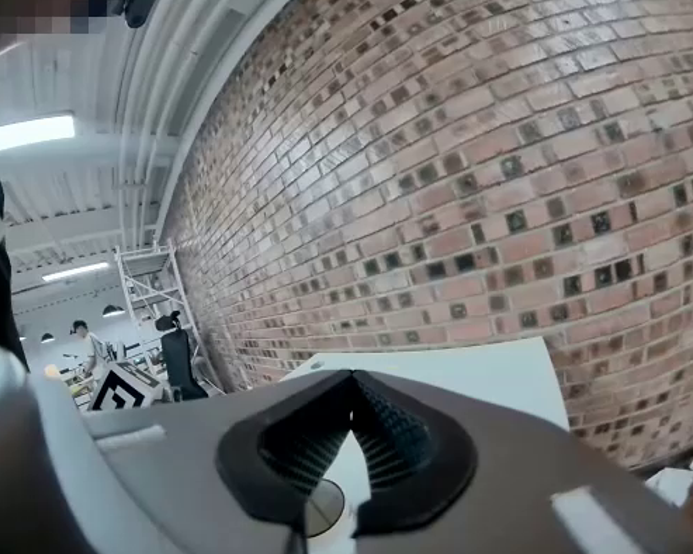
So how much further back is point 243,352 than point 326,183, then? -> Point 243,352 sits 0.719 metres further back.
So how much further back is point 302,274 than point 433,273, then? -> Point 302,274 sits 0.293 metres further back.
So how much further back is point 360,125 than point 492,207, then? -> Point 360,125 sits 0.130 metres further back.
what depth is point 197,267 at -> I'd say 1.595 metres.
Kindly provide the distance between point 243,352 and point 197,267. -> ~0.835 metres
